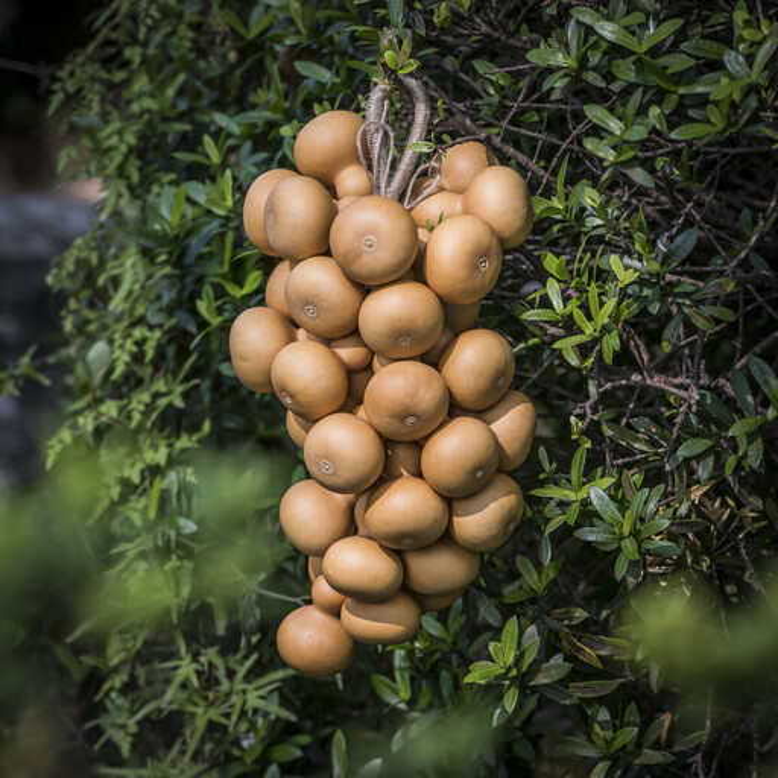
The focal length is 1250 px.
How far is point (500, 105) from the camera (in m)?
1.227
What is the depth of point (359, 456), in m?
0.986
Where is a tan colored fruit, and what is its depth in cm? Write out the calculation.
Pixel: (462, 260)
Edges: (456, 304), (470, 215)
Apparent size = √((470 - 456)² + (304 - 215)²) = 90 px
True size ≈ 7.2 cm
Distance = focal length × true size / apparent size = 1250 × 7.2 / 90 = 100.0 cm
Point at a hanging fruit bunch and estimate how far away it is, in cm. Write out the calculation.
Pixel: (385, 370)
Edges: (385, 87), (389, 643)
Apparent size = √((389 - 385)² + (643 - 87)²) = 556 px
True size ≈ 45.1 cm
Distance = focal length × true size / apparent size = 1250 × 45.1 / 556 = 101.4 cm
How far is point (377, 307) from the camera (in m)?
0.982
